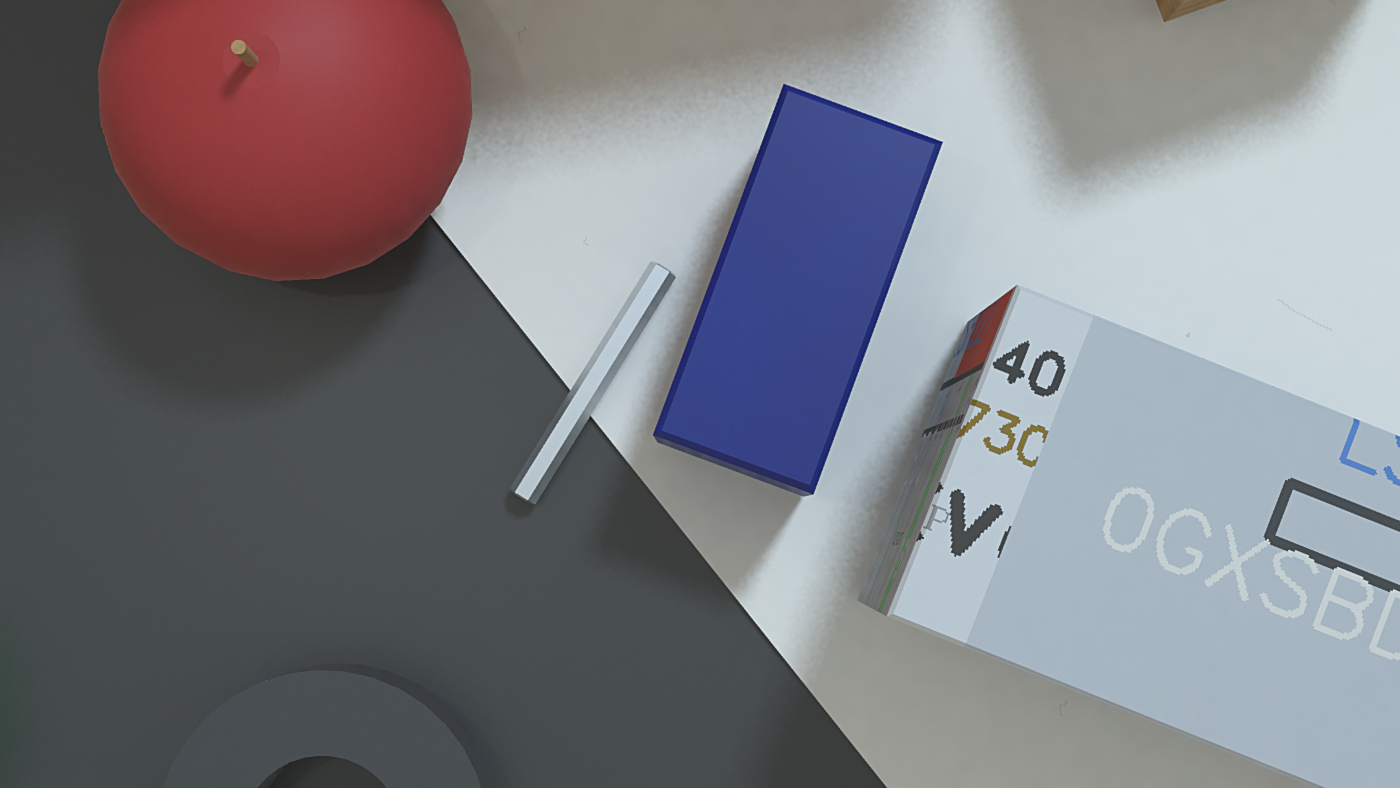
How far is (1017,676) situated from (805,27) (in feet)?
0.461

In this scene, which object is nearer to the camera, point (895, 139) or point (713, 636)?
point (895, 139)

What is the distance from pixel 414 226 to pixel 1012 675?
150 mm

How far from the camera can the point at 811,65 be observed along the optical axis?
43.1cm

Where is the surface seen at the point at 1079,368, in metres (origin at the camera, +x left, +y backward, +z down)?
(-0.065, -0.356, -0.004)

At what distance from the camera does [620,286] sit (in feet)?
1.405

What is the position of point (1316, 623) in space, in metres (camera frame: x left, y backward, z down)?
(-0.105, -0.354, 0.039)

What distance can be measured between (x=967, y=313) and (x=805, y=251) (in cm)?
5.5

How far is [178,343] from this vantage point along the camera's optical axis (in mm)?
429

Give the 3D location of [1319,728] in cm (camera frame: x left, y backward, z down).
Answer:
(-10.5, -35.3, 5.7)

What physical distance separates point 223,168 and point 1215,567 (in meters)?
0.187

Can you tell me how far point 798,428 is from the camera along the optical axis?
385 mm

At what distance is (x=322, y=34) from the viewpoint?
368 mm

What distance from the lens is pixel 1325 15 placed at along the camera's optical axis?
16.98 inches

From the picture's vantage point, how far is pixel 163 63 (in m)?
0.369

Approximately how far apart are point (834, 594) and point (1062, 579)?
7.9 centimetres

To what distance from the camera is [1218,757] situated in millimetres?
422

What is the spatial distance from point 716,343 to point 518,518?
67mm

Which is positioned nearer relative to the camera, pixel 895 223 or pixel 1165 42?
pixel 895 223

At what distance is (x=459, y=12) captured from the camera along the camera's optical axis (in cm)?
43.2
